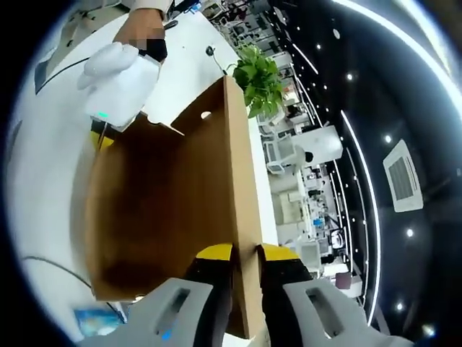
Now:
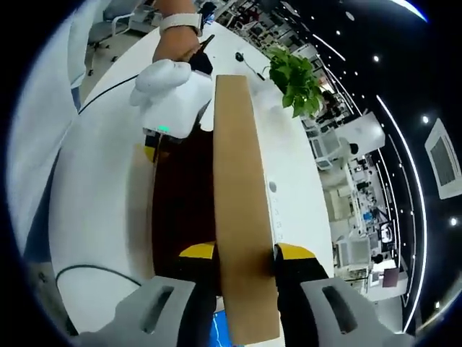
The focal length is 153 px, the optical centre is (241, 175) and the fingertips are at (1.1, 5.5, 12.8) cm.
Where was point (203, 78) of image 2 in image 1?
[150, 64]
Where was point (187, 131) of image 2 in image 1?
[125, 119]
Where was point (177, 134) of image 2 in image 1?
[114, 122]
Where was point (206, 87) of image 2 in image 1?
[152, 74]
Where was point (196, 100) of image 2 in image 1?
[138, 87]
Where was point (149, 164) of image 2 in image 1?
[93, 151]
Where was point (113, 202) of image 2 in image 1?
[59, 189]
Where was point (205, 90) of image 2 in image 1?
[150, 77]
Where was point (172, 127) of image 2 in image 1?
[111, 114]
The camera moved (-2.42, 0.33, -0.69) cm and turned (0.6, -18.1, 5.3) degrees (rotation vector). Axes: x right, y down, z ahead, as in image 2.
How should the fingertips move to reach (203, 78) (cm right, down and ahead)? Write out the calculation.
Same point in image 1: (150, 64)
Lens distortion: too large to triangulate
Estimated depth ≈ 13.9 cm
Right of the camera ≈ -4.2 cm
Down from the camera ≈ -10.7 cm
Offset = (right, down, depth) - fingertips = (-4.2, -10.7, 13.9) - (1.1, 5.5, 12.8) = (-5.3, -16.2, 1.1) cm
Would the fingertips close on that exact spot? no
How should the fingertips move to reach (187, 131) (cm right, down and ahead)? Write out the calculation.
Same point in image 1: (125, 119)
Lens distortion: too large to triangulate
Estimated depth ≈ 14.7 cm
Right of the camera ≈ -5.6 cm
Down from the camera ≈ -4.7 cm
Offset = (right, down, depth) - fingertips = (-5.6, -4.7, 14.7) - (1.1, 5.5, 12.8) = (-6.7, -10.2, 1.9) cm
Would the fingertips close on that exact spot? no
